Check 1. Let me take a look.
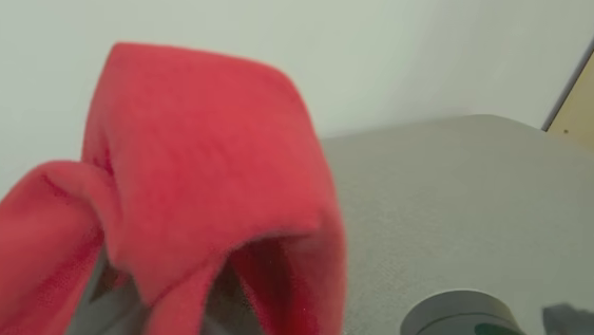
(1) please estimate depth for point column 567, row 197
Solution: ~877 millimetres.
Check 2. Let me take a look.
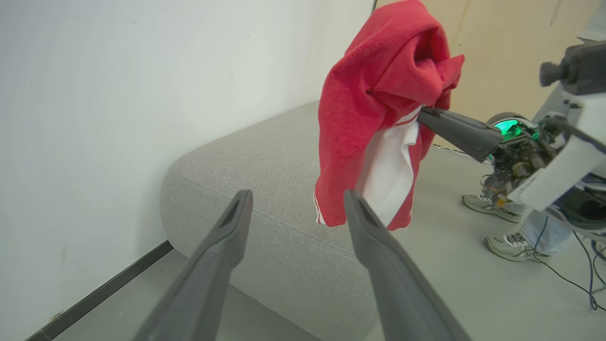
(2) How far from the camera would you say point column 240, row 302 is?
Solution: ~598 millimetres.
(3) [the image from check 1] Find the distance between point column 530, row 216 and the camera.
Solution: ~772 millimetres.
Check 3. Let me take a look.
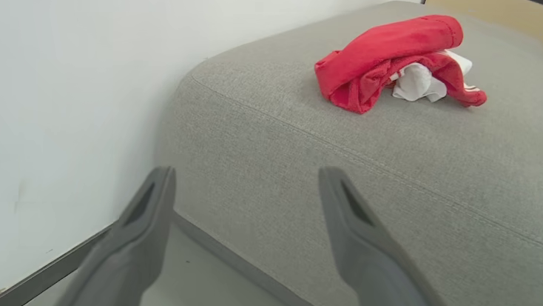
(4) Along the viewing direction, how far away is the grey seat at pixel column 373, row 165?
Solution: ~389 millimetres.
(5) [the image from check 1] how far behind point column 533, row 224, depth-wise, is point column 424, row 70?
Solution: ~348 millimetres.
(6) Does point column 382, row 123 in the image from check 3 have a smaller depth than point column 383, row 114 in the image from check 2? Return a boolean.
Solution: False
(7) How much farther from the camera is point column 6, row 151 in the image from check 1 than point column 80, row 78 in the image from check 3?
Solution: 88 millimetres.
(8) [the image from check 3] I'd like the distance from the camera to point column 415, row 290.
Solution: ~70 millimetres.
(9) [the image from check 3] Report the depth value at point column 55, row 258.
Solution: ~540 millimetres.
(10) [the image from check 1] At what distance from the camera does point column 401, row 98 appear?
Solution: ~1099 millimetres.
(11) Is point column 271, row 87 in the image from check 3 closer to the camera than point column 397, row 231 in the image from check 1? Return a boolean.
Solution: True
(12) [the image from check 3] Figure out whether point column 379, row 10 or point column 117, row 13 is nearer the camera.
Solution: Point column 117, row 13.
